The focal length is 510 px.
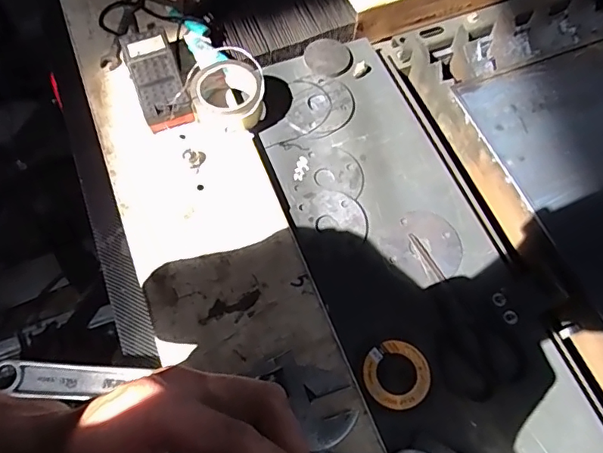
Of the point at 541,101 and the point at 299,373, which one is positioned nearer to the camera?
the point at 299,373

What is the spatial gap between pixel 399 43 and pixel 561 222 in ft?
1.36

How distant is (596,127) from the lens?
0.74 metres

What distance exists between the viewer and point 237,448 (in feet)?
0.69

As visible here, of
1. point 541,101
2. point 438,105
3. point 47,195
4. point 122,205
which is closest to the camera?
point 122,205

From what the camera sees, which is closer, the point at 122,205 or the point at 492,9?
the point at 122,205

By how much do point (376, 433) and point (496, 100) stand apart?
50.6 centimetres

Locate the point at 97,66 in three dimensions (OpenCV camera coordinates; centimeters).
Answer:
(-31.7, -24.9, 77.5)

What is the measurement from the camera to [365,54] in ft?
2.69

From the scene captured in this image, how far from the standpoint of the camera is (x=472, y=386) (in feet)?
2.02

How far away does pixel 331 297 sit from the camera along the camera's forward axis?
26.13 inches

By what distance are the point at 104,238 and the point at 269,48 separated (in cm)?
41.1

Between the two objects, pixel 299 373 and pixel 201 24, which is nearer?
pixel 299 373

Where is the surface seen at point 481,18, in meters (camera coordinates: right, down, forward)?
(0.311, -0.360, 0.887)

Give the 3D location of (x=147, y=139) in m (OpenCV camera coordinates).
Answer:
(-0.222, -0.125, 0.724)

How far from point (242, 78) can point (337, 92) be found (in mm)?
148

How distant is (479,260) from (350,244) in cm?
17.3

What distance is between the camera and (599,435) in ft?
1.96

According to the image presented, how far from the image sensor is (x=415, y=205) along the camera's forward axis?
0.72 meters

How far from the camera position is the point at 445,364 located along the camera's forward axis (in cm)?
62.6

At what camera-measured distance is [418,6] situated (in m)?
0.85

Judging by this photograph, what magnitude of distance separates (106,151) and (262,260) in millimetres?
284

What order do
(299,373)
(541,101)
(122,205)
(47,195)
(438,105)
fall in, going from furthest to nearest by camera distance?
(47,195), (438,105), (541,101), (122,205), (299,373)
